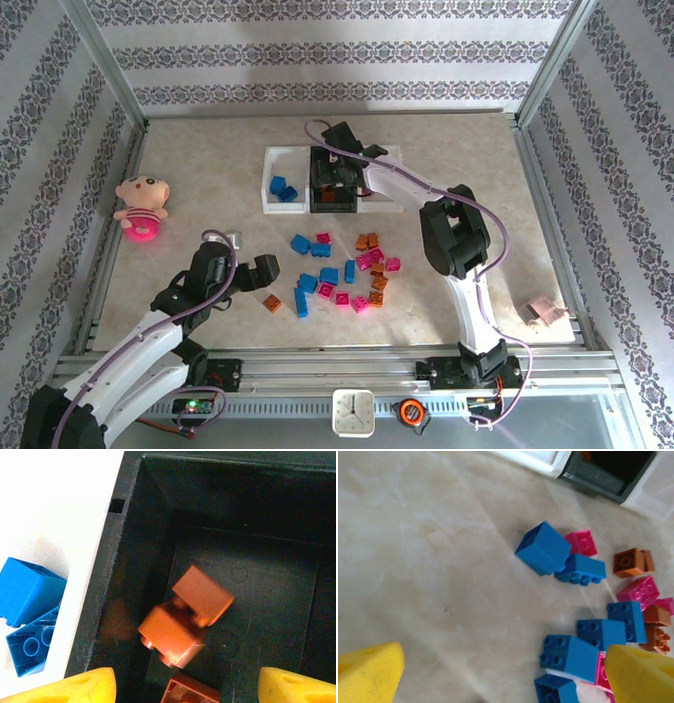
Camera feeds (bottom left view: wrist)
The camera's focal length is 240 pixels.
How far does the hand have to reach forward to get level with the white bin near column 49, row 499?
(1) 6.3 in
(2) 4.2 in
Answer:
(1)
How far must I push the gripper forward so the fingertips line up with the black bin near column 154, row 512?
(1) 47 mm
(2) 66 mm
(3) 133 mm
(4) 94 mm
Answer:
(2)
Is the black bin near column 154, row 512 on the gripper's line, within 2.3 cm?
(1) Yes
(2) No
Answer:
(2)
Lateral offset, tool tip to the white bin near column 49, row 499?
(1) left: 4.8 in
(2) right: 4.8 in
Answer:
(1)
